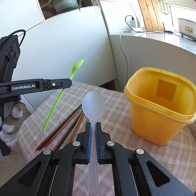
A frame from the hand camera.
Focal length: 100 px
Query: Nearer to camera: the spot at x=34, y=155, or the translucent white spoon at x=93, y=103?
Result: translucent white spoon at x=93, y=103
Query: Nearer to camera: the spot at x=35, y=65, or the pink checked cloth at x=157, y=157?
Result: pink checked cloth at x=157, y=157
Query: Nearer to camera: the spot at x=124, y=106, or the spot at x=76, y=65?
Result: spot at x=76, y=65
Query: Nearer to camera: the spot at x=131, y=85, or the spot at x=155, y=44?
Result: spot at x=131, y=85
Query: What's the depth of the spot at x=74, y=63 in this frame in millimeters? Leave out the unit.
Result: 489
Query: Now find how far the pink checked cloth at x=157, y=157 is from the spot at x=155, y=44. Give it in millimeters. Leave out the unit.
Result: 332
